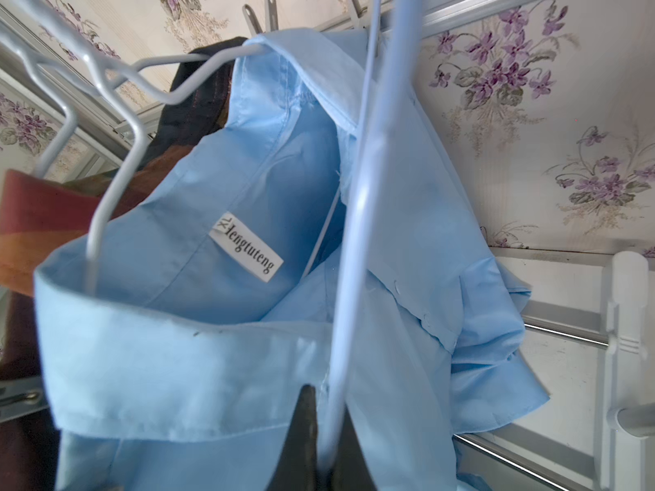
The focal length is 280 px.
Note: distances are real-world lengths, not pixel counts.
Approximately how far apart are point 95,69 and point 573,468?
1.685 feet

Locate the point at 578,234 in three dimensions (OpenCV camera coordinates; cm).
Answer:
(38.0, -1.6, 43.0)

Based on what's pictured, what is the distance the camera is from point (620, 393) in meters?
0.307

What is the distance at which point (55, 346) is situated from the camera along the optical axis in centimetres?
7.8

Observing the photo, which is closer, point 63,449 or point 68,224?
point 63,449

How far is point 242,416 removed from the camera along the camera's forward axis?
108mm

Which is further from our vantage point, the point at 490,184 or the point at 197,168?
the point at 490,184

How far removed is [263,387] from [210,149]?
11.4cm

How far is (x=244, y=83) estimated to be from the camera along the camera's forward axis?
148 millimetres

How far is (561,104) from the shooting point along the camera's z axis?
0.981 ft

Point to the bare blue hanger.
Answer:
(353, 212)

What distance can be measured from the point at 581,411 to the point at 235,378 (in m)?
0.442

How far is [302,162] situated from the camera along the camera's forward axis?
16.9 cm

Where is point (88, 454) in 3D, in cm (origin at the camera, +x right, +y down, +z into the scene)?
(-7.8, 6.3, 8.7)

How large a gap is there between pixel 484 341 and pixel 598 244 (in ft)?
0.741

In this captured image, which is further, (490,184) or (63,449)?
(490,184)

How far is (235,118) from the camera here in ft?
0.526

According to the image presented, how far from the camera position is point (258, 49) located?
0.141 metres
